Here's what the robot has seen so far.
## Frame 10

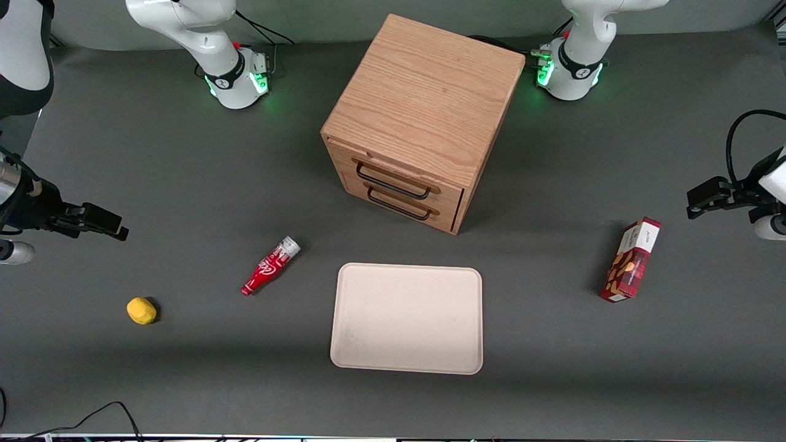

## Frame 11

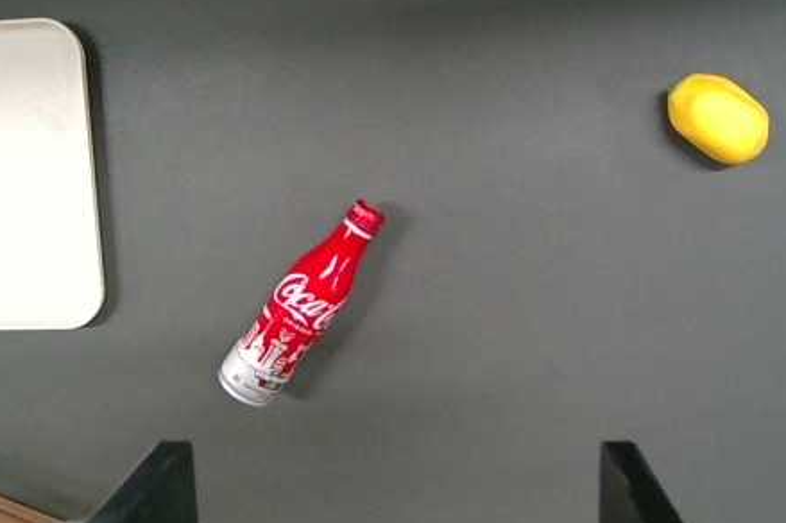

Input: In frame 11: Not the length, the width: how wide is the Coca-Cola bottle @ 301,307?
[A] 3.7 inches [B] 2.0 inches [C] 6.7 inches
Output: B
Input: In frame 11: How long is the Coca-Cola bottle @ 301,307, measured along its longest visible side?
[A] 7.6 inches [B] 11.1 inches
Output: A
